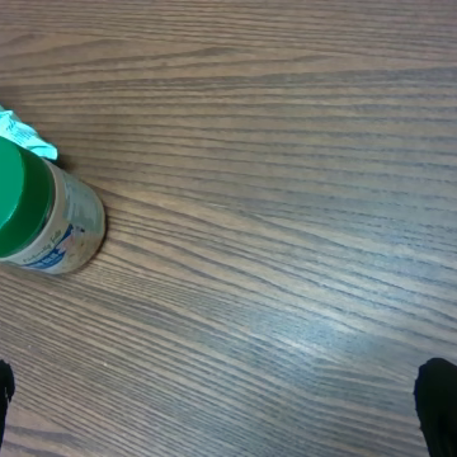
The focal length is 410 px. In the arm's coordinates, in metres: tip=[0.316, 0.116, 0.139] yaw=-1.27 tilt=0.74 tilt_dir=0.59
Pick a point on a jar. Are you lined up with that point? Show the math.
Jar: at (14, 213)
Going straight down, the gripper lands at: (286, 359)
Offset right in the picture ≈ -0.128 m
Offset up in the picture ≈ 0.071 m
Picture right, in the arm's axes = (cos(yaw), sin(yaw)) = (cos(-1.27), sin(-1.27)) = (0.296, -0.955)
Picture up, in the arm's axes = (-sin(yaw), cos(yaw)) = (0.955, 0.296)
Move = offset right × picture right + offset up × picture up = -0.128 × (0.296, -0.955) + 0.071 × (0.955, 0.296) = (0.030, 0.143) m
New position = tip + move = (0.316, 0.116) + (0.030, 0.143) = (0.346, 0.259) m
Length of the move = √(0.030² + 0.143²) = 0.146 m
Lined up (within 0.02 m)? 0.146 ≥ 0.02, so no
